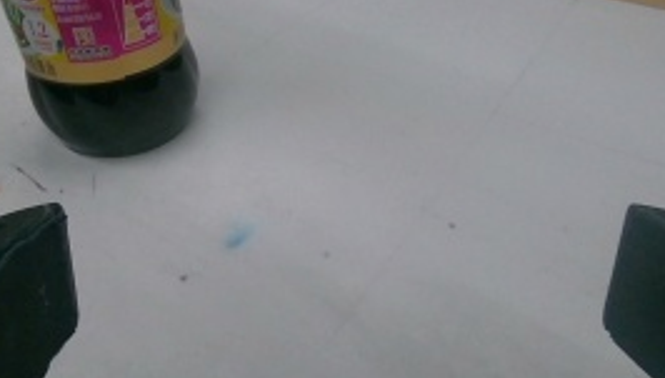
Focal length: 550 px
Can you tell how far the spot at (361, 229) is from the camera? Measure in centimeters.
18.5
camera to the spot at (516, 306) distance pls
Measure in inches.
6.5
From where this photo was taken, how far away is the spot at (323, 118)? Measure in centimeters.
23.1
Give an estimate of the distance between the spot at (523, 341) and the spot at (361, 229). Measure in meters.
0.061
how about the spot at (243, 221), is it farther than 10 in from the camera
No.
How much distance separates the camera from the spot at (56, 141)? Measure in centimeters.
21.4
